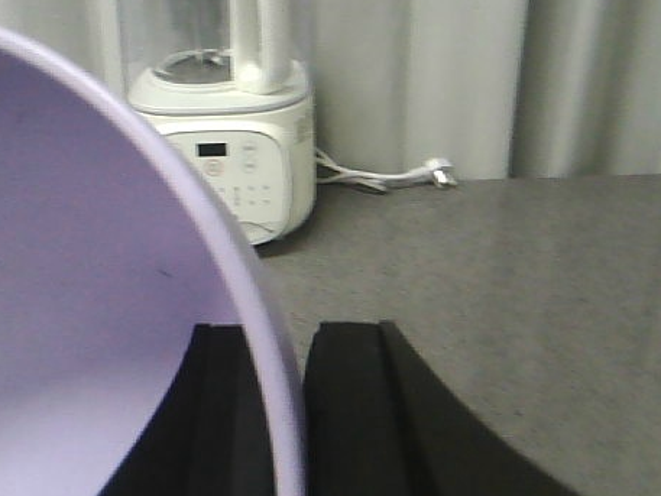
Which of the two, the spot at (660, 453) or the spot at (493, 187), is further from the camera? Answer in JSON.

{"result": "spot at (493, 187)"}

Find the distance between the spot at (660, 453) and the spot at (207, 70). Use m. Round it. Answer in JSON.

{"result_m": 0.52}

How far do you reckon the spot at (582, 385) is from the spot at (13, 291), in m? Round it. Answer in JSON.

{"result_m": 0.53}

Does the spot at (631, 33) sit beyond the 0.48 m mark from the camera? Answer in JSON.

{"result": true}

Give me the depth of the spot at (207, 70). Use m. Round it. Answer in JSON.

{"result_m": 0.73}

How much further from the lens than the spot at (13, 291) is the spot at (582, 385), in m? Round it. Answer in JSON.

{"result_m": 0.45}

distance camera the spot at (39, 476)
Use m. Round it. Answer in JSON.

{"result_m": 0.16}

